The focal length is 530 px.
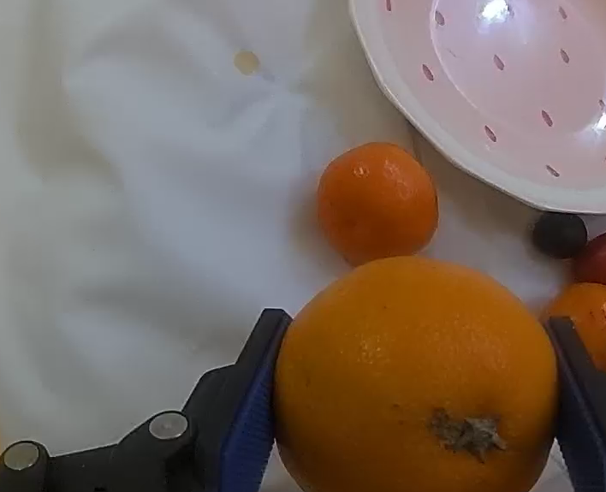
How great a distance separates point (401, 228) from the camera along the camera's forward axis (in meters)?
0.176

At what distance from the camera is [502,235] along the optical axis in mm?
207

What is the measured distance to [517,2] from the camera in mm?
242

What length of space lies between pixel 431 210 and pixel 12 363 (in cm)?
17.0

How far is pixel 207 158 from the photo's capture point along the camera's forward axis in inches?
7.53

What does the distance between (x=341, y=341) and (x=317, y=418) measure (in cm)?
1.5

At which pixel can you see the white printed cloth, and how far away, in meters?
[154,27], 0.194 meters

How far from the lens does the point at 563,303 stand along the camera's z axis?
0.189 metres

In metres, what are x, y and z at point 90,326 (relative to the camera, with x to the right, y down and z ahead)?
(-0.076, 0.029, 0.175)

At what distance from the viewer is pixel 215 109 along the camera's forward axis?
19.7 cm

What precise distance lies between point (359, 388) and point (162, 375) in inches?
4.19

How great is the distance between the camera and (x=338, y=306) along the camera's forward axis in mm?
98

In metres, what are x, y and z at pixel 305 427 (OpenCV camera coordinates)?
(-0.001, 0.033, 0.093)

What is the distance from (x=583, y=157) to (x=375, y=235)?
0.399 feet

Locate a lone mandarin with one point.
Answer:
(377, 204)

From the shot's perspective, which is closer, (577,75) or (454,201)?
(454,201)

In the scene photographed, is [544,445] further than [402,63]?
No

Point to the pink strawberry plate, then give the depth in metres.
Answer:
[522,53], 0.235 metres

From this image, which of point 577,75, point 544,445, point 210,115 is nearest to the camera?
point 544,445

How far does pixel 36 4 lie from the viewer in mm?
216
